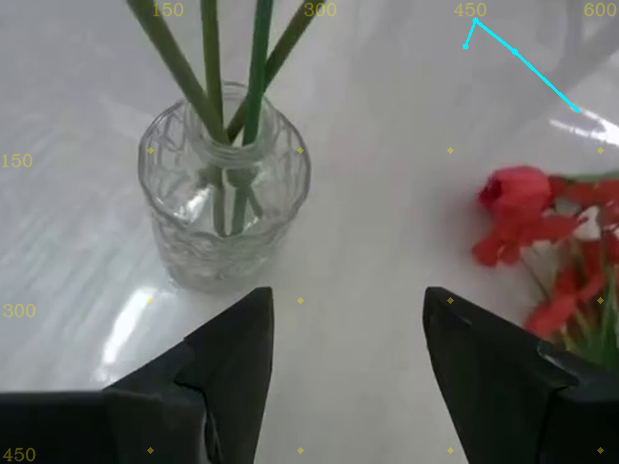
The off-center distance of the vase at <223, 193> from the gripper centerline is 39mm left.
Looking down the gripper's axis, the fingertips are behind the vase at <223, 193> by 39mm.
